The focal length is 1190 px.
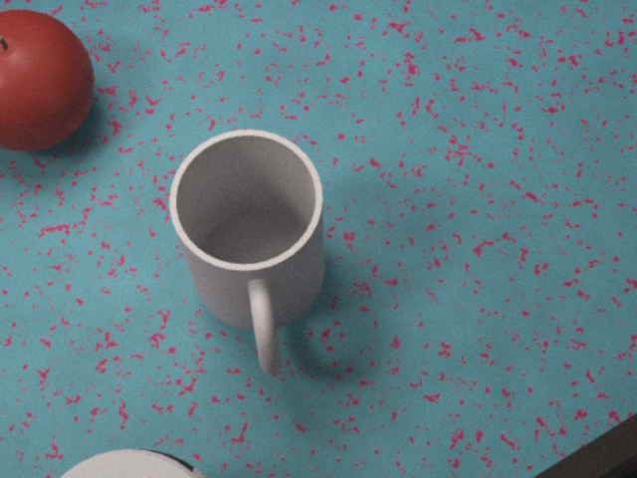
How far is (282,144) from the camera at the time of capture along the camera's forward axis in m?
0.565

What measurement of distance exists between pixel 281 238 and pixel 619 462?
26.1 cm

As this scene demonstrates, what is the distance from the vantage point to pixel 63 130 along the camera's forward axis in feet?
2.087

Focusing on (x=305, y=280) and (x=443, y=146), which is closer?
(x=305, y=280)

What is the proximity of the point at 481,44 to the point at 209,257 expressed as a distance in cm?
23.9

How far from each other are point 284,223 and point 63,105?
133mm

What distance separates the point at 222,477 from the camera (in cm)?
60.2

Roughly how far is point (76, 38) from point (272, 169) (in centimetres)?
13.5

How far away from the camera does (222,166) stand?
59.1cm

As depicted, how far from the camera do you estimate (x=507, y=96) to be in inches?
26.66

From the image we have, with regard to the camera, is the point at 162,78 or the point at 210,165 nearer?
the point at 210,165

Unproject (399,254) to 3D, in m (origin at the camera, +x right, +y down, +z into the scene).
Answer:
(0.044, 0.008, 0.644)

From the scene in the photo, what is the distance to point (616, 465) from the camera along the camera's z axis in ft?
1.416

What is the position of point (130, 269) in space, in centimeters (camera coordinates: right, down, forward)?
(-10.2, 1.6, 64.3)

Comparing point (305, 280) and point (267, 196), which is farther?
point (267, 196)

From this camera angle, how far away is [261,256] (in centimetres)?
64.0

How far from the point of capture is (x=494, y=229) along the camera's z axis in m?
0.648
